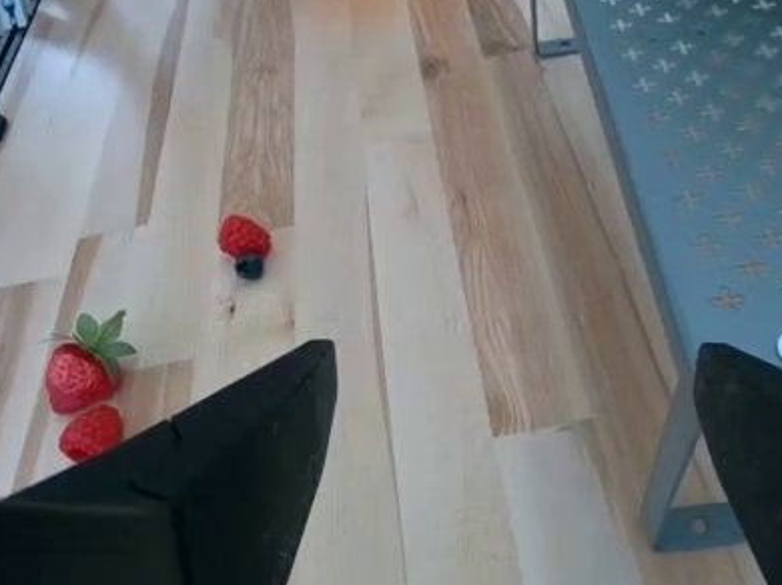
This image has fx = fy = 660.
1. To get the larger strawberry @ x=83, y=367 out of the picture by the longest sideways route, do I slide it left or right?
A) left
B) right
B) right
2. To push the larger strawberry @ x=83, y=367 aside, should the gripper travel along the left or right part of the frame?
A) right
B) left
B) left
